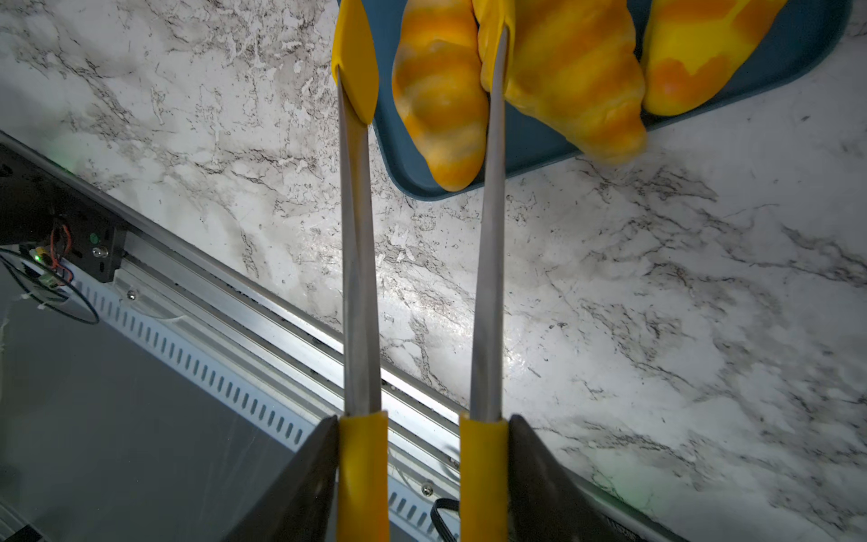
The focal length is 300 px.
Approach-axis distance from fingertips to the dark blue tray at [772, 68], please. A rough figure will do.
6 inches

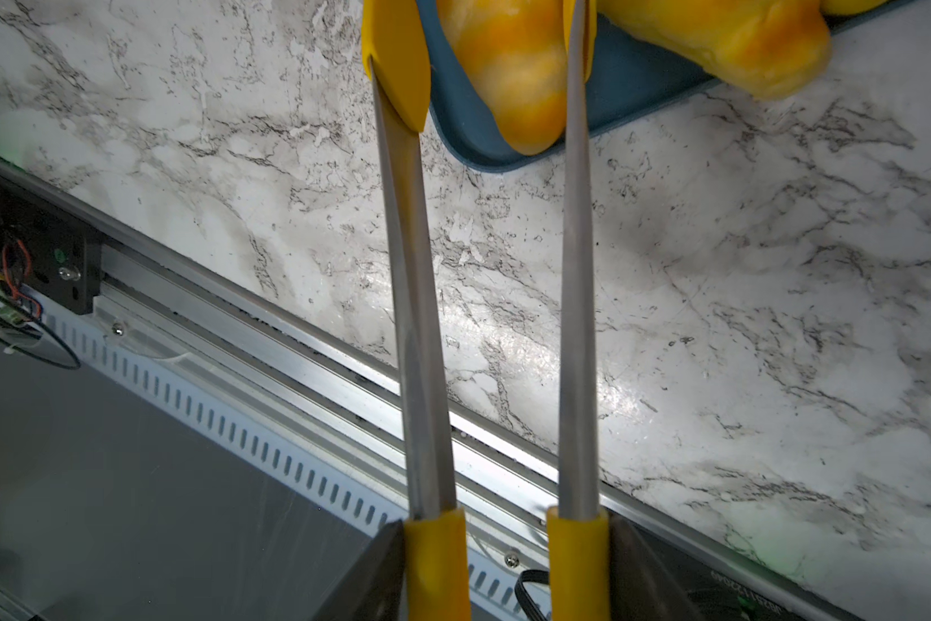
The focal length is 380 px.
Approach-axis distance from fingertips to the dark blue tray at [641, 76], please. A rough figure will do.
6 inches

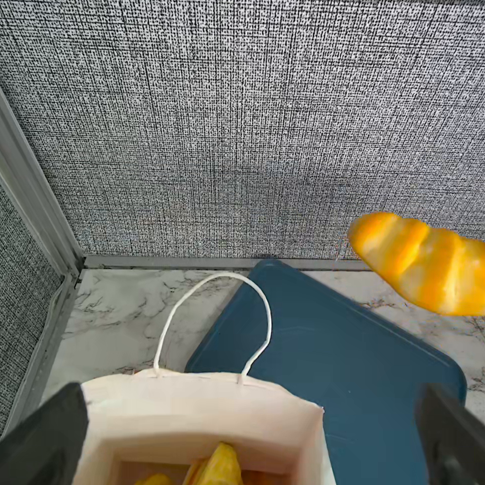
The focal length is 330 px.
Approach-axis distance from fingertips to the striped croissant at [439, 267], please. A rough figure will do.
5 inches

